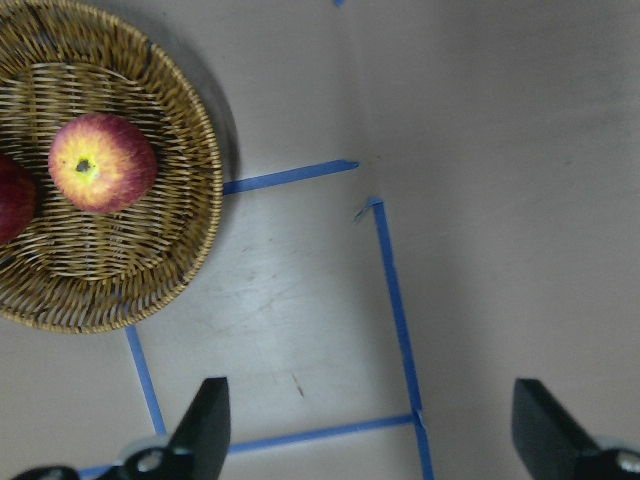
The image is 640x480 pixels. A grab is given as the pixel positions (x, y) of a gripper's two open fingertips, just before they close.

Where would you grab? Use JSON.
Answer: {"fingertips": [[91, 100], [129, 221]]}

